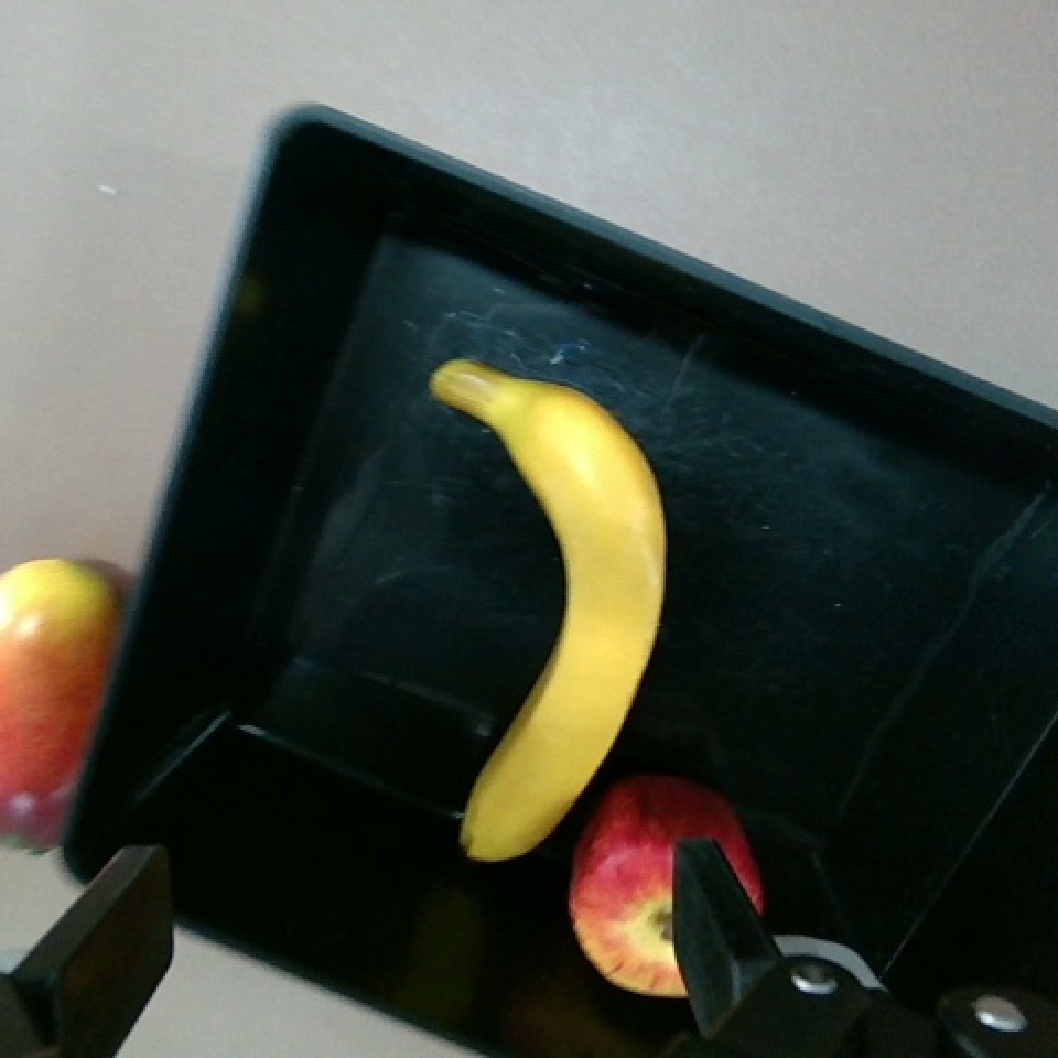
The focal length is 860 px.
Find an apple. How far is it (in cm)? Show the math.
Position in the image: (646, 814)
Opposite edges: (586, 958), (726, 802)
Size in pixels = sqrt((726 - 586)**2 + (958 - 802)**2) = 210 px
Physical size ~ 7.4 cm
Distance from the camera = focal length * physical size / size in pixels = 860 * 7.4 / 210 = 30.3 cm
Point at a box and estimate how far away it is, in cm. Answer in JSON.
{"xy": [918, 660], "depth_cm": 31.9}
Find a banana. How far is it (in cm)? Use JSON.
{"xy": [585, 468], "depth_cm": 28.1}
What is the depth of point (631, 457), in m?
0.284
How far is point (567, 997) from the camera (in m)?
0.298
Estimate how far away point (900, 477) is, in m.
0.302
